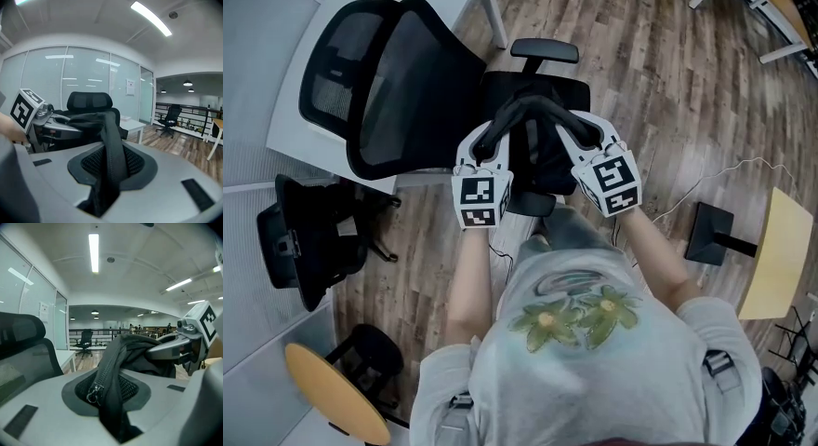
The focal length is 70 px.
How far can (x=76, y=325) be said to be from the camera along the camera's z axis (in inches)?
157.14

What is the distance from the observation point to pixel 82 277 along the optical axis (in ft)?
7.20

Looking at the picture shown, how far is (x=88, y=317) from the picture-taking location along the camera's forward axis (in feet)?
13.32

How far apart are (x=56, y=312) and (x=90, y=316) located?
2.44 m

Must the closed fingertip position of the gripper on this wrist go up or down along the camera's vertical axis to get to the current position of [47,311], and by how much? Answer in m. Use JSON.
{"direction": "up", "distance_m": 0.661}

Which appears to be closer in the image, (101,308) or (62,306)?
(62,306)

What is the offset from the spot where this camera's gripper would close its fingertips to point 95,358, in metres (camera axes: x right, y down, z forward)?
(-0.537, 0.774, 1.990)

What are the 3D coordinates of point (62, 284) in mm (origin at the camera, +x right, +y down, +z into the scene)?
(-1724, -1870, 1638)

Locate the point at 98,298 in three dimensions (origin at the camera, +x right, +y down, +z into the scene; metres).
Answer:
(-0.553, -1.608, 2.621)

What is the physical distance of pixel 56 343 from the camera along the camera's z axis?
175.6 centimetres

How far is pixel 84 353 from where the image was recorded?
241.6 cm

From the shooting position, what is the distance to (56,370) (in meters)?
0.31

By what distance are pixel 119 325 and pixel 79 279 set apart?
3.57 metres

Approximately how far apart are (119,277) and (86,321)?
3.17 m

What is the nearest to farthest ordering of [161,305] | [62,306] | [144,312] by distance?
[62,306] → [161,305] → [144,312]

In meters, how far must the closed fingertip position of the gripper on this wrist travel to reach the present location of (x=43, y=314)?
1.91

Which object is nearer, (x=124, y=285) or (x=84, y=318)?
(x=124, y=285)

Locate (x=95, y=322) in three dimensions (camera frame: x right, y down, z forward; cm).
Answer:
(-104.7, -77.4, 421.7)

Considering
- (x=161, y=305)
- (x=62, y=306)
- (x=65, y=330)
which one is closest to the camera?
(x=62, y=306)

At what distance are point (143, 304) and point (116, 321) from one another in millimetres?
2061

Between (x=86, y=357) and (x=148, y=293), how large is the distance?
4.29 metres

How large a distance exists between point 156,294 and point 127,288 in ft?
6.10

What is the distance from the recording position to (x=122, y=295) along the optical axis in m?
2.79

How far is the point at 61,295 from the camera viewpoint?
178.4 centimetres

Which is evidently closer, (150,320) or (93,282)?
(93,282)

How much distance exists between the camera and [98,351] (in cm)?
277.8

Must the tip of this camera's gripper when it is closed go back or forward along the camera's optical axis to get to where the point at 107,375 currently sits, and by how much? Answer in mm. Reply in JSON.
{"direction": "back", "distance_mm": 26}
